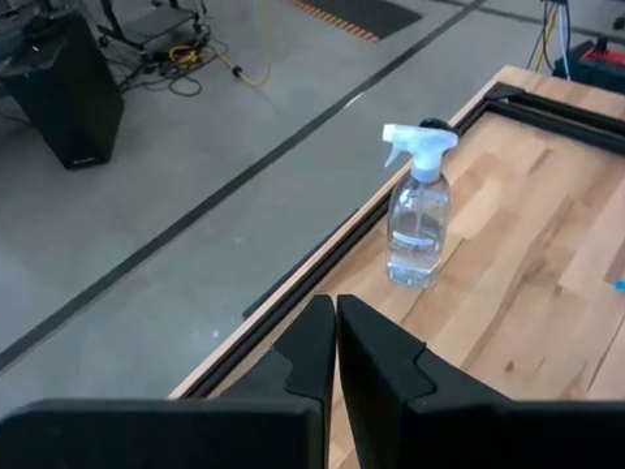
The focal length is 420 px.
Depth check: which is nearer the camera, the spot at (330, 188) or the spot at (404, 86)?
The spot at (330, 188) is closer to the camera.

Depth check: which is nearer the camera, the spot at (63, 47) or the spot at (159, 140)?
The spot at (63, 47) is closer to the camera.

Depth check: which is nearer the camera, the spot at (520, 386) or the spot at (78, 258)?
The spot at (520, 386) is closer to the camera.

How far away from the viewer does the spot at (292, 162) sit? Report lengths in metres.
It's roughly 2.17 m from the lens.

